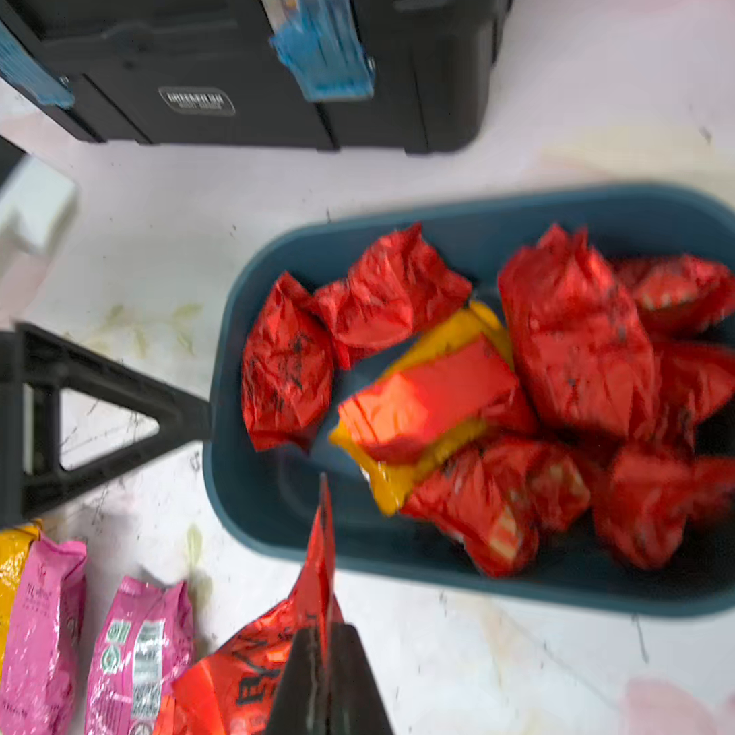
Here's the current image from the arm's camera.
1. Would the red tea bag at (401, 292) go between two walls 2 centimeters apart?
no
2. the pink tea bag at (37, 688) or the red tea bag at (401, 292) nearer to camera
the red tea bag
3. Along its longest axis, how long is the red tea bag at (401, 292)?
7.2 centimeters
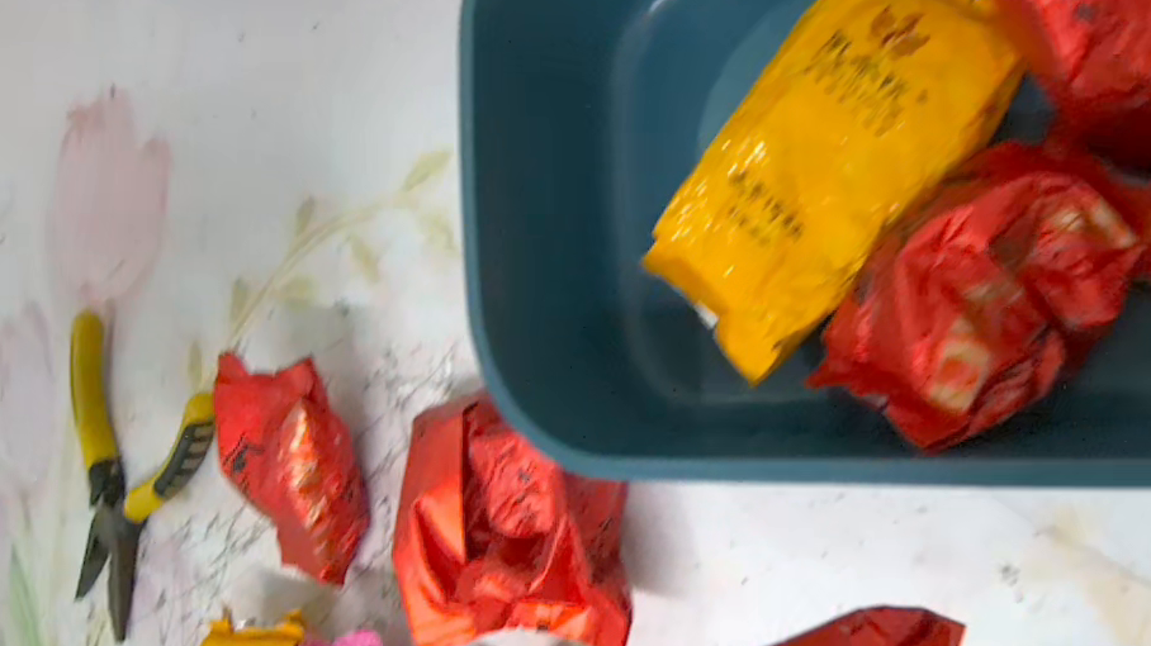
4. the red packet at (508, 533) or the red tea bag at (981, 302) nearer to camera
the red tea bag
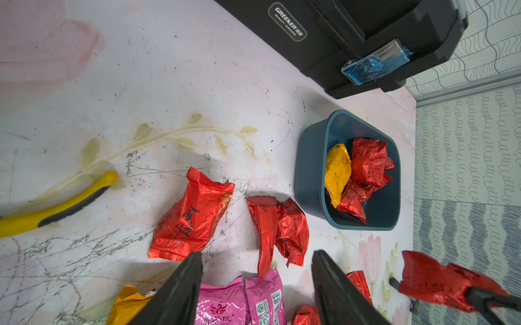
5. the small red foil packet at (185, 229) or the red tea bag at (292, 240) nearer to camera
the small red foil packet
